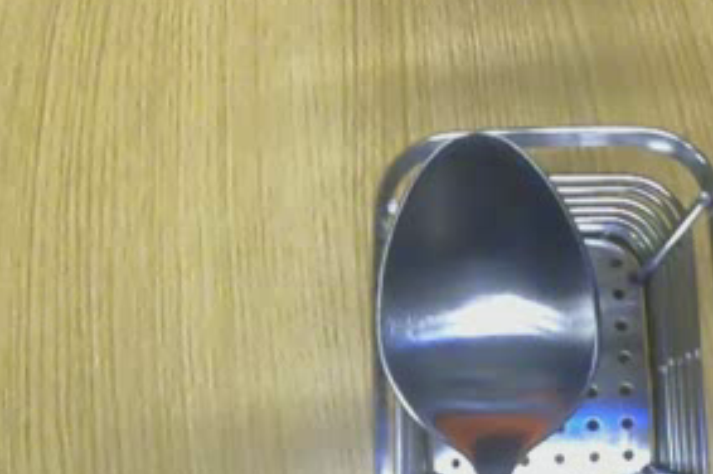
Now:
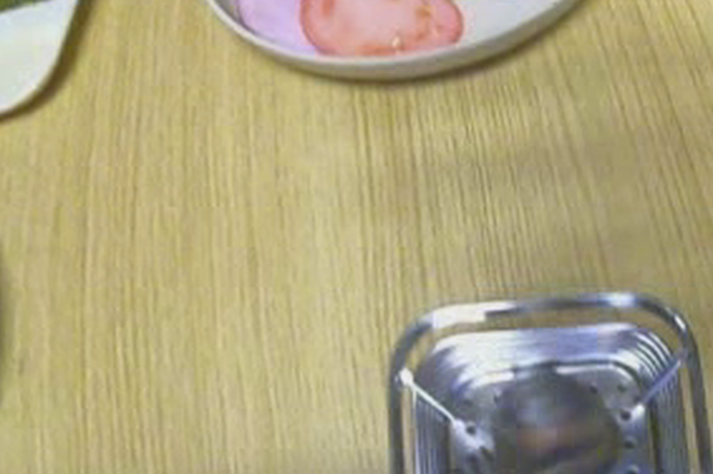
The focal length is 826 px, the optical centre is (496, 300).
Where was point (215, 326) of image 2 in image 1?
[176, 190]
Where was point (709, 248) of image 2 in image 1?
[712, 125]
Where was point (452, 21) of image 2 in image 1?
out of view
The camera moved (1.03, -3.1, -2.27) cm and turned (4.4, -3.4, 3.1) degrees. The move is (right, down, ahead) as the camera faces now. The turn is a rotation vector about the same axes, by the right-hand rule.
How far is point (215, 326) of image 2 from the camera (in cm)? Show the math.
Same point in image 1: (176, 190)
Lens distortion: too large to triangulate
Depth by eye ~ 32.8 cm
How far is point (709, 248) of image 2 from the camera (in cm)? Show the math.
Same point in image 1: (712, 125)
Lens distortion: too large to triangulate
Depth by eye ~ 31.7 cm
